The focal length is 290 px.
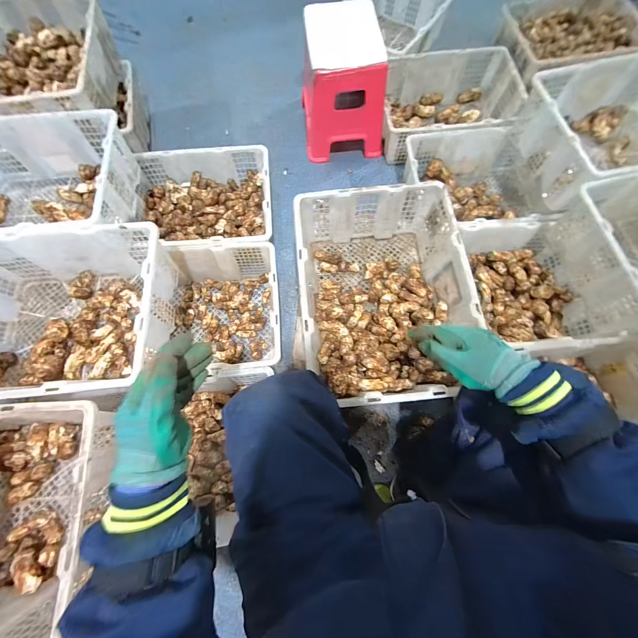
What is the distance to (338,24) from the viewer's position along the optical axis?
846 mm

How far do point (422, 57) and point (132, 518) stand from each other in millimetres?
1486

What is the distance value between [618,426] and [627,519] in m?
0.081

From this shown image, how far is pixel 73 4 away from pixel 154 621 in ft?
5.439

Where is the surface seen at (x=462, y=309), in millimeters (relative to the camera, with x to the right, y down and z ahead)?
(302, -20, 605)

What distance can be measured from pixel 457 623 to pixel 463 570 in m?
0.034

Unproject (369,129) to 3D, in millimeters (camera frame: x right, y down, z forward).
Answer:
(171, -645, 983)

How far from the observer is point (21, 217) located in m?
0.816

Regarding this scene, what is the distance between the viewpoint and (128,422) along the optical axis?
0.289 meters

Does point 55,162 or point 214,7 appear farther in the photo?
point 214,7

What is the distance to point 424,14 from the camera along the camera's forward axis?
3.965ft

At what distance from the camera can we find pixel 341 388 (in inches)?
22.45

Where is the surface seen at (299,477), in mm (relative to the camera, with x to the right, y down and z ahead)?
(-25, 199, 361)

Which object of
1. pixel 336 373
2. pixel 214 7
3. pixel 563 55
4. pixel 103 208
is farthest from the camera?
pixel 214 7

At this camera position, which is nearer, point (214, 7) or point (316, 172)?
point (316, 172)

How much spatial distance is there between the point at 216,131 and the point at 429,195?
0.897 m

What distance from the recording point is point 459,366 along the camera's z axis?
1.175 ft

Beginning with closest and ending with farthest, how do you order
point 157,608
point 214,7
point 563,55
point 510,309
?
point 157,608, point 510,309, point 563,55, point 214,7

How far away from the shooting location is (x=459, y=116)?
3.504ft

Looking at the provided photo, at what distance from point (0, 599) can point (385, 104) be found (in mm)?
1507

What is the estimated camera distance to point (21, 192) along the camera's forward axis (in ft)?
2.766

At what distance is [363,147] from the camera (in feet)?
3.421

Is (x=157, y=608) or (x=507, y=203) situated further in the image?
(x=507, y=203)
